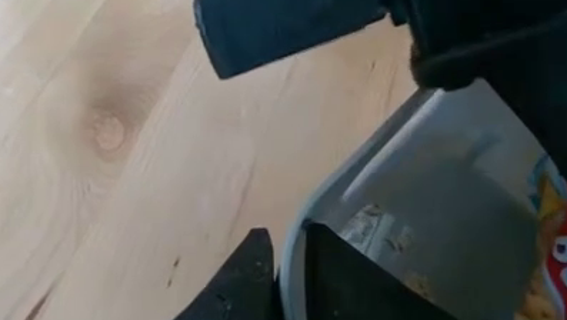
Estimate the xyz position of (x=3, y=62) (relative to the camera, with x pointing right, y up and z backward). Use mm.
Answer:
(-107, 38, -168)

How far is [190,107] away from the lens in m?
0.172

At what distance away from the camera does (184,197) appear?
15.4 cm

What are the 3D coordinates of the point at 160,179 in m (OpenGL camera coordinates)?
(-0.042, -0.007, -0.156)

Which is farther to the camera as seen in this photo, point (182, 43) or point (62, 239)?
point (182, 43)

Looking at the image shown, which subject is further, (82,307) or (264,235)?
(82,307)

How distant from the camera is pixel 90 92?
0.168 metres

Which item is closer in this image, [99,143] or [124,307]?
[124,307]

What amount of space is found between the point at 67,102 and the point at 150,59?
3.6 centimetres

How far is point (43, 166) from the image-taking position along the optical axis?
0.495ft

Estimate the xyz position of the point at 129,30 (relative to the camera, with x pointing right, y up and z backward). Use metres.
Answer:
(-0.063, 0.052, -0.185)

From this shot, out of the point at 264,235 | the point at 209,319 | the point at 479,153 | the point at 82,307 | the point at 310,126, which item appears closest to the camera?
the point at 209,319

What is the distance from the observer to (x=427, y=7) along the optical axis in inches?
3.14

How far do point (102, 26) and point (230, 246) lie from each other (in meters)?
0.106

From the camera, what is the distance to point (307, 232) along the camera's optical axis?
10.2 centimetres

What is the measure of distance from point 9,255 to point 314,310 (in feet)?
0.348

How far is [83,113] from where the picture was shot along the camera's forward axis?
16.3 centimetres

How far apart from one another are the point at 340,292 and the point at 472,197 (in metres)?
0.091

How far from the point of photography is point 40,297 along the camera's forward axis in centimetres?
13.1

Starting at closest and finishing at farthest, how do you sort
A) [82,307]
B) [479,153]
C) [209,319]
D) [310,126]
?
[209,319] < [82,307] < [479,153] < [310,126]

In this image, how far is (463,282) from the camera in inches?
5.60

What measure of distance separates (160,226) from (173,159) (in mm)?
25

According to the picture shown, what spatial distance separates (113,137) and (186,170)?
2.9cm
